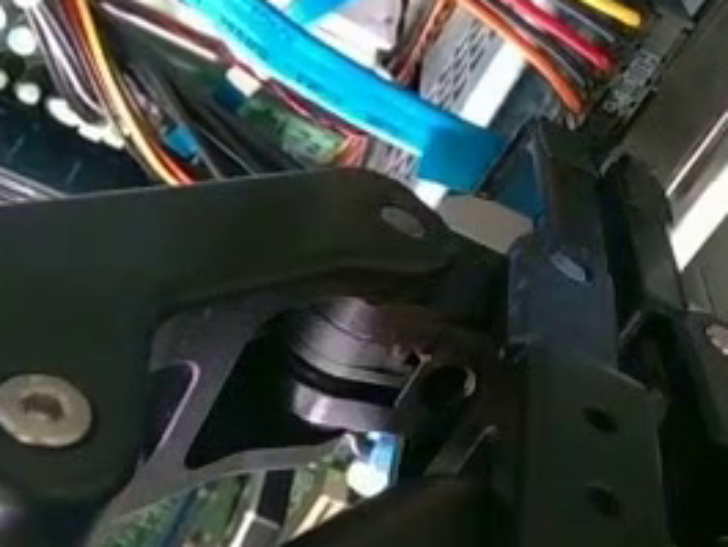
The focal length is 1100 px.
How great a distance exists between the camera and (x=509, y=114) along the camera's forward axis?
16.9 centimetres

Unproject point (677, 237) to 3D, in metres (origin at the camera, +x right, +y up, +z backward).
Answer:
(0.050, 0.006, -0.170)

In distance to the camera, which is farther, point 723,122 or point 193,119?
point 193,119

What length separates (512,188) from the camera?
14.5 cm

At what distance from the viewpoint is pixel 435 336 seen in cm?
10.8

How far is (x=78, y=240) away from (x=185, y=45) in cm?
19.2

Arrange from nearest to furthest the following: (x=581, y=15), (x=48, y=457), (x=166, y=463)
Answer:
(x=48, y=457)
(x=166, y=463)
(x=581, y=15)

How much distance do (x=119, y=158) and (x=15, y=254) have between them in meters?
0.24

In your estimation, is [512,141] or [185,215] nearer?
[185,215]

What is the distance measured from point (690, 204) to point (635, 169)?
0.02 meters

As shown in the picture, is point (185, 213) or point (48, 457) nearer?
point (48, 457)

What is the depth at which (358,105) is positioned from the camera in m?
0.15

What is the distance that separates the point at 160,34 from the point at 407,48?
0.06 metres

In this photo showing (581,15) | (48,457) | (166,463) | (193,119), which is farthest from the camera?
(193,119)

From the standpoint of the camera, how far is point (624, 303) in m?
0.13

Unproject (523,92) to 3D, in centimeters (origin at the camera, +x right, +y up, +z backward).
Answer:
(2.5, 2.8, -16.6)

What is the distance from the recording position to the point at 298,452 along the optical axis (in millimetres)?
109

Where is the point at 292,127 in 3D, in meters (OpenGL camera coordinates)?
(-0.017, 0.037, -0.280)

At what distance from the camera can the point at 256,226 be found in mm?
101

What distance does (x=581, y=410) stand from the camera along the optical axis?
0.09 meters

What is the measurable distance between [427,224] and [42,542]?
0.06m

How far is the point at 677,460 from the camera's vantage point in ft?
0.36
